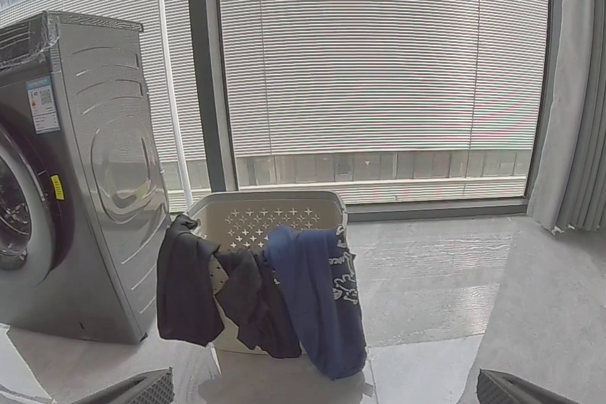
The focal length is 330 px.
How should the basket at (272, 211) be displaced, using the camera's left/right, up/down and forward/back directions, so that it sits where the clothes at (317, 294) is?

Right by 0.121 meters, then down by 0.161 meters, then back by 0.252 meters.

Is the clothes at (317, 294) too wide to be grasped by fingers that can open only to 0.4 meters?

No.

